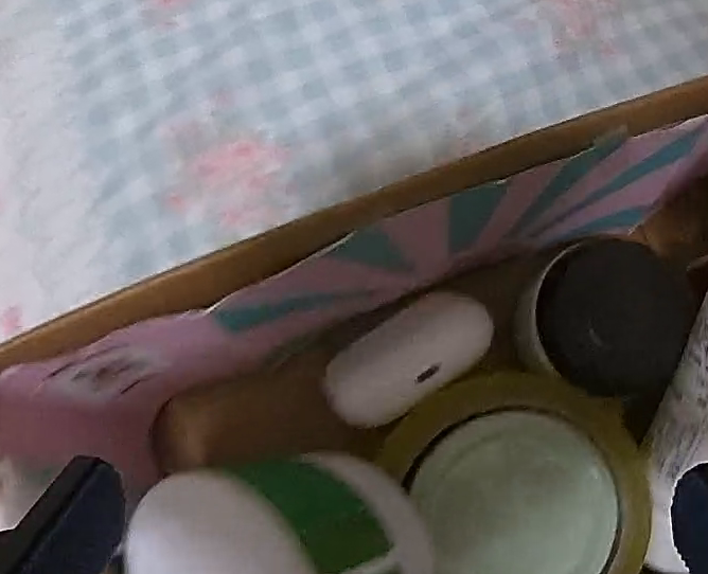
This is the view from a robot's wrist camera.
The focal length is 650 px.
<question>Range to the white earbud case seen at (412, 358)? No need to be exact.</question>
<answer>22 centimeters</answer>
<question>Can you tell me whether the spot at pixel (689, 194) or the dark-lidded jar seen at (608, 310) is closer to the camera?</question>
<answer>The dark-lidded jar seen at (608, 310)</answer>
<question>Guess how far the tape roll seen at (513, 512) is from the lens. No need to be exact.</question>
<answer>19 centimeters</answer>
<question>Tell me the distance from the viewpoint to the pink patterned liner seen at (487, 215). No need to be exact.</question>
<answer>18 centimeters</answer>
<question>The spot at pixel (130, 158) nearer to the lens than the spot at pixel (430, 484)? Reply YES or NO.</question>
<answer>NO</answer>
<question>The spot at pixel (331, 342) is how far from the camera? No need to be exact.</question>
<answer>25 centimeters</answer>
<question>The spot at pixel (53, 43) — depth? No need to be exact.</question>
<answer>29 centimeters</answer>
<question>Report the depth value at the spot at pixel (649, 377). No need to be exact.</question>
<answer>20 centimeters</answer>
